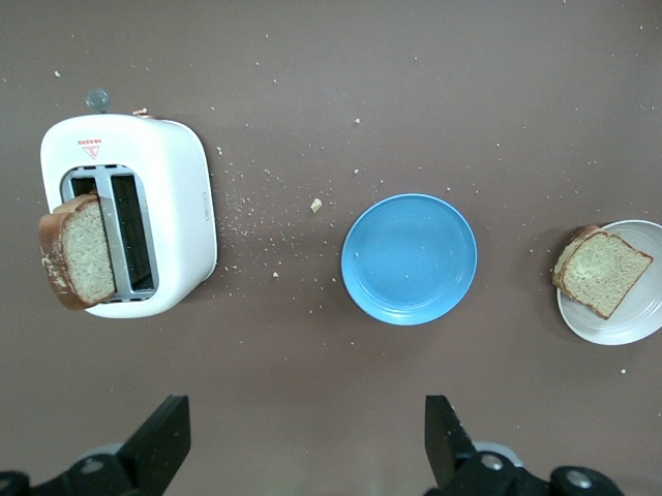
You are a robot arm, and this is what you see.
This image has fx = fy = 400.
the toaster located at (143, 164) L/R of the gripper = left
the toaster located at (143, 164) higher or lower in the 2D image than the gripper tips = higher
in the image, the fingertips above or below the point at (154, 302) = below
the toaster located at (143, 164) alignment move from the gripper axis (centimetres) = left by 18.7; up by 13.1
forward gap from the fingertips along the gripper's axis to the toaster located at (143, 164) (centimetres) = 25.9
